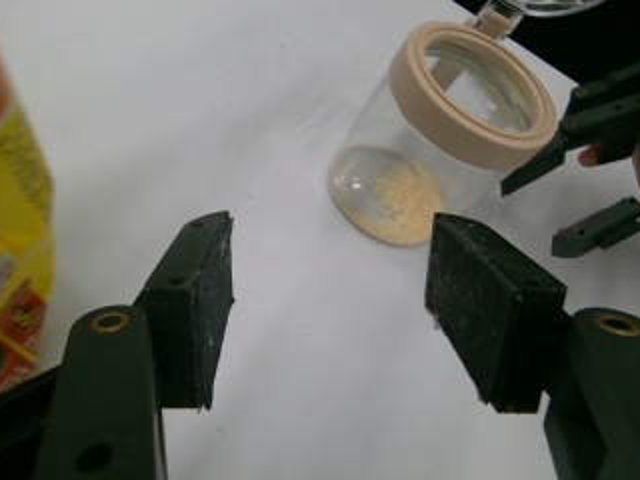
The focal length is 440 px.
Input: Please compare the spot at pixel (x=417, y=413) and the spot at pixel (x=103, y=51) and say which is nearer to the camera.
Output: spot at pixel (x=417, y=413)
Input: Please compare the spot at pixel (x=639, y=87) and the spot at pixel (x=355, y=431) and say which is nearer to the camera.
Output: spot at pixel (x=355, y=431)
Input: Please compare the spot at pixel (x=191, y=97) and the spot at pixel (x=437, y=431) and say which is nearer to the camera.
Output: spot at pixel (x=437, y=431)
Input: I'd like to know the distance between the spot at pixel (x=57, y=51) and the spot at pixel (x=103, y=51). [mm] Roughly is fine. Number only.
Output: 25
